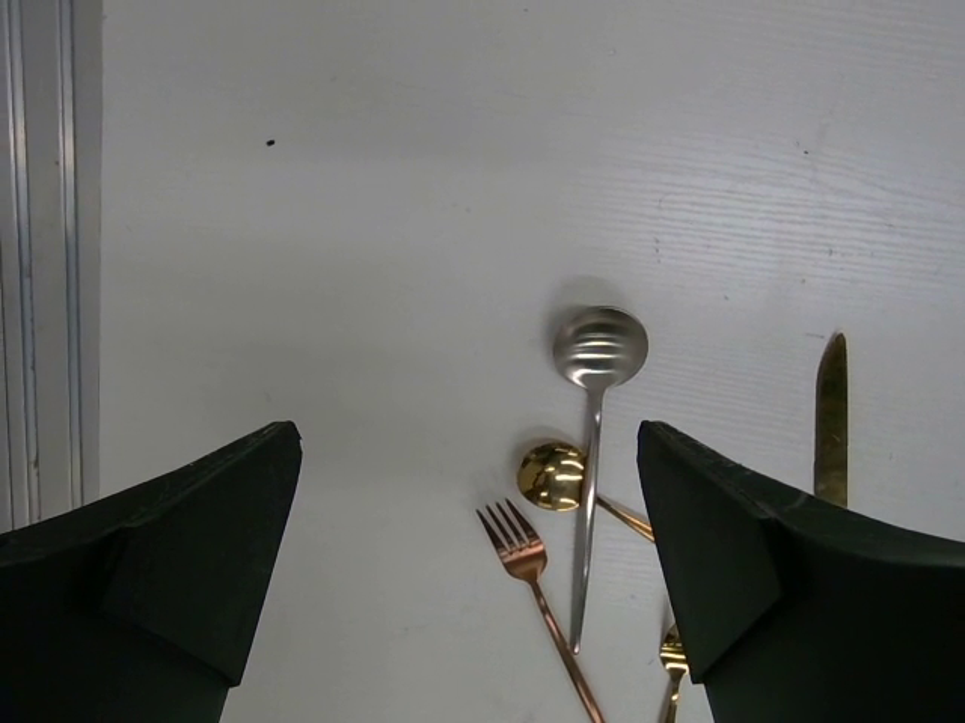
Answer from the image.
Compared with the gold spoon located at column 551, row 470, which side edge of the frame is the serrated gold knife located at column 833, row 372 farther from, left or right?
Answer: left
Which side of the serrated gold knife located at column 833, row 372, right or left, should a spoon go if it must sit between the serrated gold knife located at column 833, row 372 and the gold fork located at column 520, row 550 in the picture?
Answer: left
